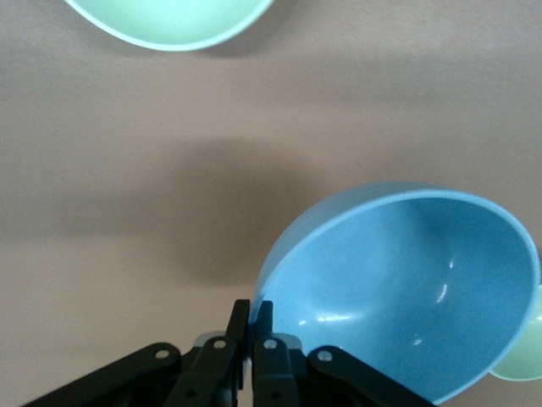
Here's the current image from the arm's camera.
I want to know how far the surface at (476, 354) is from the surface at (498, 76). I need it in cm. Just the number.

20.6

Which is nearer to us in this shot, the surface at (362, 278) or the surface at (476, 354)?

surface at (476, 354)

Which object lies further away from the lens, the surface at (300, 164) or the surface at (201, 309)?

surface at (201, 309)

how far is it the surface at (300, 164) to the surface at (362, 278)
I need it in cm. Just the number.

10.8

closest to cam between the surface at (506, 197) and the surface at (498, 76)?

surface at (498, 76)

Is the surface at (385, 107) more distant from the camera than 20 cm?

Yep

